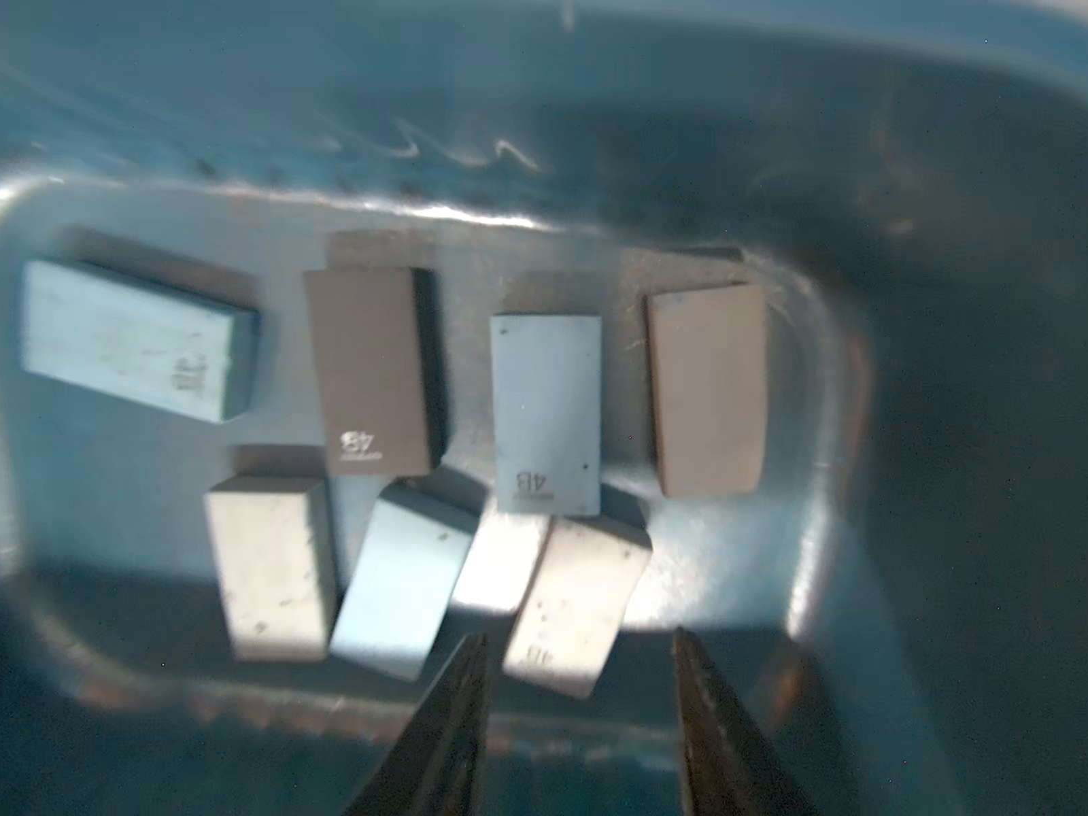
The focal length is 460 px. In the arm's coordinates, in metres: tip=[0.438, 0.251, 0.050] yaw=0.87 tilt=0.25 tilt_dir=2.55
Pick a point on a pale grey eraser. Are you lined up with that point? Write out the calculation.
Pale grey eraser: pixel (573, 607)
Where the gripper would land: (587, 599)
Offset right in the image ≈ -0.003 m
Offset up in the image ≈ -0.003 m
Image right, in the arm's axes = (cos(yaw), sin(yaw)) = (cos(0.87), sin(0.87)) = (0.645, 0.764)
Image up, in the arm's axes = (-sin(yaw), cos(yaw)) = (-0.764, 0.645)
Move = offset right × image right + offset up × image up = -0.003 × (0.645, 0.764) + (-0.003) × (-0.764, 0.645) = (0.000, -0.004) m
Goal = tip + move = (0.438, 0.251) + (0.000, -0.004) = (0.438, 0.247) m
Length of the move = √(0.000² + (-0.004)²) = 0.004 m
Lined up (within 0.02 m)? 0.004 < 0.02, so yes
